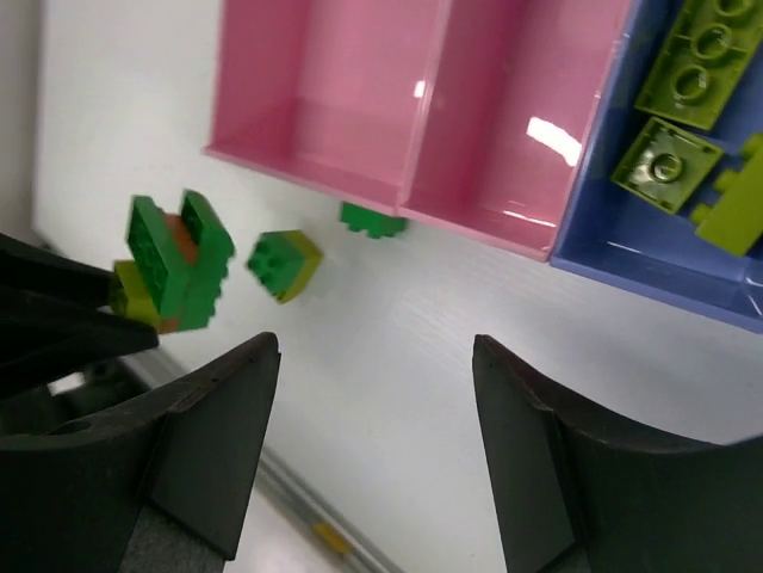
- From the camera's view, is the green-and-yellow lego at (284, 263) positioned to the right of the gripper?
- no
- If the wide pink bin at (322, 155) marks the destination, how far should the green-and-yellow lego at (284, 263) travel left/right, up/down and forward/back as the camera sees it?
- 2.4 centimetres to the right / 7.7 centimetres up / 1.3 centimetres forward
